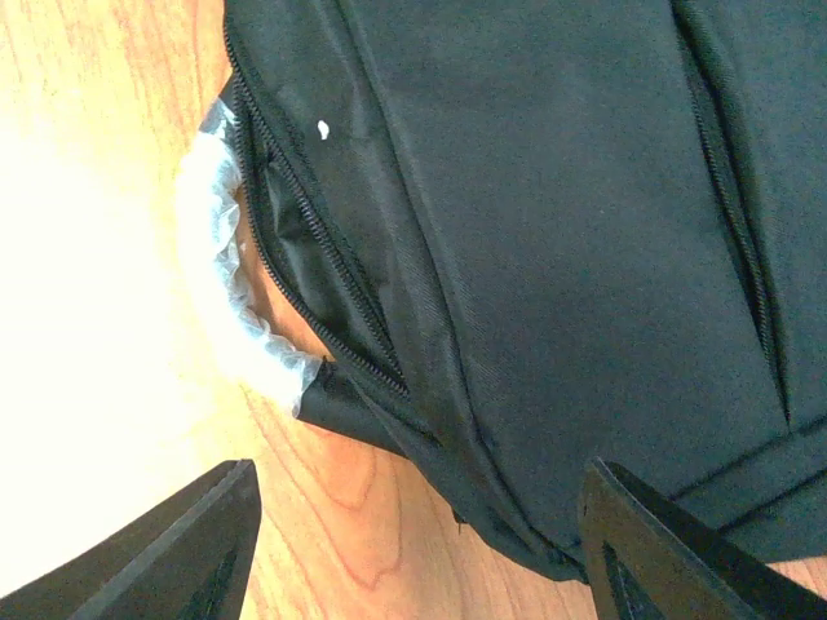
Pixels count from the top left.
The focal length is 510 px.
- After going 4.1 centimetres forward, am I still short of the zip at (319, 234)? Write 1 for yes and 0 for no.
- 1
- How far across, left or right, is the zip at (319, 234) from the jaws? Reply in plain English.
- For the zip at (319, 234): 3.2 centimetres to the left.
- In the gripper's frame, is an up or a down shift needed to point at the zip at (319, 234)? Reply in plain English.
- To aim directly at the zip at (319, 234), the end effector must shift, in its own frame, up.
